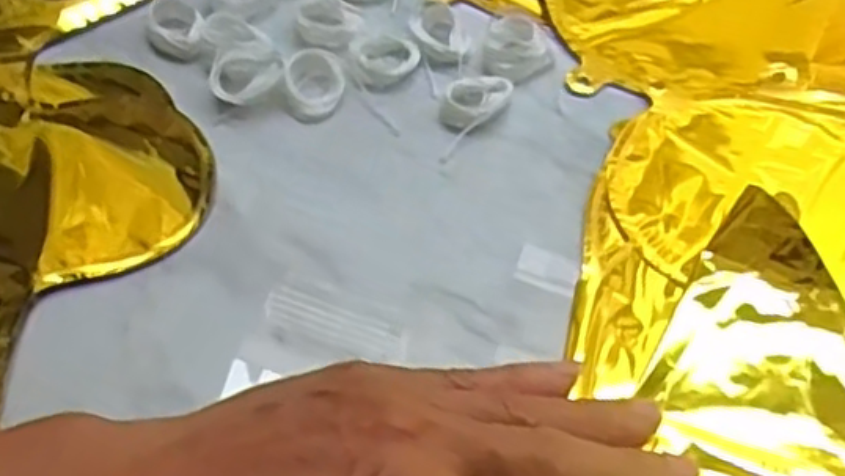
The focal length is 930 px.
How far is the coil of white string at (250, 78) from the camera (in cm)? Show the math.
Opposite edges: (209, 73), (283, 73)
True size ~ 3.3 cm
Size in the image = 283 - 209 = 74 px
Depth = focal length * true size / size in the image = 930 * 3.3 / 74 = 41.5 cm
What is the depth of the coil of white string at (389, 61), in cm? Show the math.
Opposite edges: (348, 57), (421, 57)
True size ~ 3.3 cm
Size in the image = 421 - 348 = 73 px
Depth = focal length * true size / size in the image = 930 * 3.3 / 73 = 42.0 cm
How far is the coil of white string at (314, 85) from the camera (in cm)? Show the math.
Opposite edges: (313, 48), (313, 122)
True size ~ 3.3 cm
Size in the image = 122 - 48 = 74 px
Depth = focal length * true size / size in the image = 930 * 3.3 / 74 = 41.5 cm
